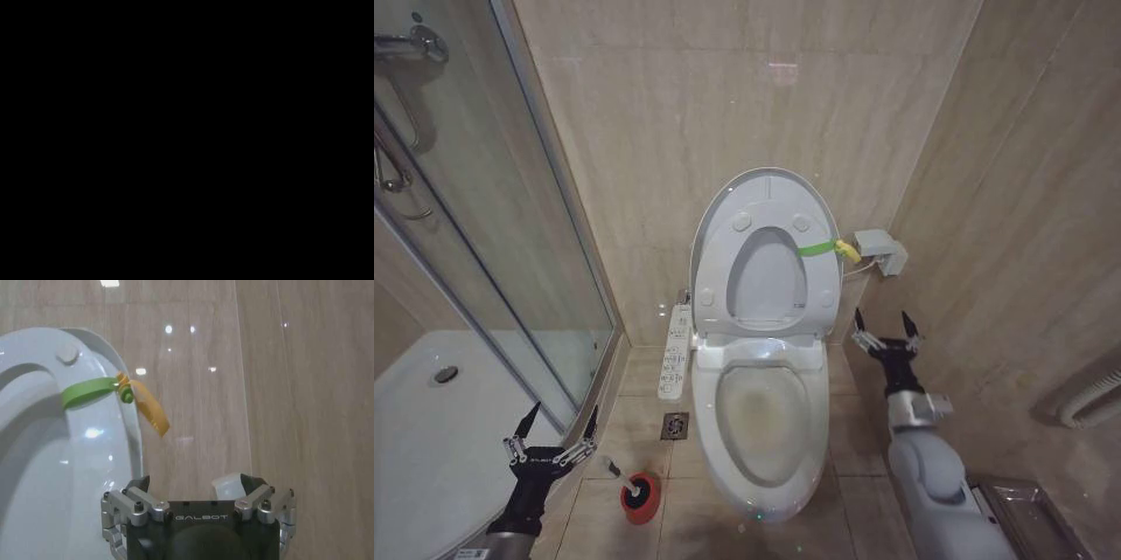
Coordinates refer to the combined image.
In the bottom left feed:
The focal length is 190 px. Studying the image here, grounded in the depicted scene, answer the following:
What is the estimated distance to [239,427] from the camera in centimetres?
62.7

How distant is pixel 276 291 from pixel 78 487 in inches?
21.12

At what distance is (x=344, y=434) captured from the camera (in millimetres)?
285

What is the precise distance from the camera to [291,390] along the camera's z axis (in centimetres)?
41.3

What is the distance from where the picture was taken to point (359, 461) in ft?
0.860

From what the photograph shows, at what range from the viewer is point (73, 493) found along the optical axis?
0.242m

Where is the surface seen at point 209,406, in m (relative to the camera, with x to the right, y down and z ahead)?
(0.076, -0.040, 0.643)

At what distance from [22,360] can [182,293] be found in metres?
0.571

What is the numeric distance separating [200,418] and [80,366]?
403mm

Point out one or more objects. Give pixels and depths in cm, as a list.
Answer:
- strap (87, 391): 27.9 cm

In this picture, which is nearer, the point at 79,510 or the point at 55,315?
the point at 79,510

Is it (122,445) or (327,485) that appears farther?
(327,485)

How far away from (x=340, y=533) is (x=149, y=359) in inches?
24.32

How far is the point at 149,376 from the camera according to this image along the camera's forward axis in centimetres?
66.4

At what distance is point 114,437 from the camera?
0.261m

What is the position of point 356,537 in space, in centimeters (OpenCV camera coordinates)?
(24.7, 12.7, 26.8)

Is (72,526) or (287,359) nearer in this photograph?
(72,526)

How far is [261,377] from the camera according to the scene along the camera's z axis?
0.550m
